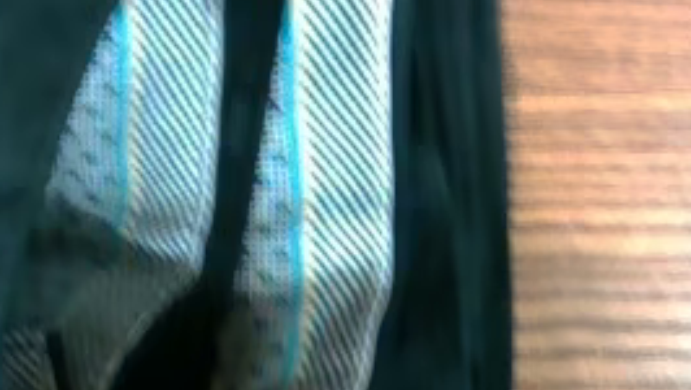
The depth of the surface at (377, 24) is 17.2 centimeters.
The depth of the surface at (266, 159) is 18.5 centimeters.
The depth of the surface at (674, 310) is 19.4 centimeters.
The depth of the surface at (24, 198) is 20.0 centimeters.
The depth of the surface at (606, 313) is 19.6 centimeters.
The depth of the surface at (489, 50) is 17.6 centimeters.
